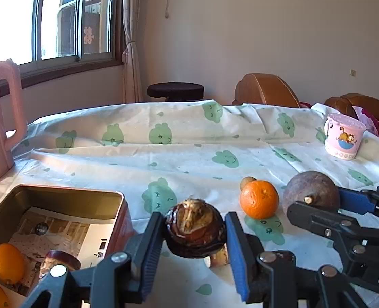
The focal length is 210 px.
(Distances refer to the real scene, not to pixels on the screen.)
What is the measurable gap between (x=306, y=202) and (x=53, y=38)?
5.921ft

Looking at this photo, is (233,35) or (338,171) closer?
(338,171)

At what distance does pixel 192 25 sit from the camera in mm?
2155

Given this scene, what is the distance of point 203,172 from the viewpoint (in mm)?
310

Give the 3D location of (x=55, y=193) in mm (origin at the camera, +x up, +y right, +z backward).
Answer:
(-41, -148, -191)

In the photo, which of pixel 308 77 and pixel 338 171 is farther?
pixel 308 77

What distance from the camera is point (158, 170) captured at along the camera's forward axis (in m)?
0.305

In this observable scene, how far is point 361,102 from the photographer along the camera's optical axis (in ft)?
6.177

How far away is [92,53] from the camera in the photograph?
1.670 metres

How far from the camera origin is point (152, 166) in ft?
1.047

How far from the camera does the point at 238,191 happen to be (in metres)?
0.270

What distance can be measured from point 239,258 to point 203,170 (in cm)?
24.1

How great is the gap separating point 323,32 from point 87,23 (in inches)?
105.75

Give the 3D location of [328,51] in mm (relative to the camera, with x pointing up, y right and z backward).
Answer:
(1335, 1737, -1973)

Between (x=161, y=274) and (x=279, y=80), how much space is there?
157.9cm

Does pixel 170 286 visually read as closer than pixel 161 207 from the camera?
Yes

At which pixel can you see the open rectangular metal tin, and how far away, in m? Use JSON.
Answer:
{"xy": [70, 196], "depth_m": 0.192}

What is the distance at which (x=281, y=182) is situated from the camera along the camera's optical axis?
29.1cm
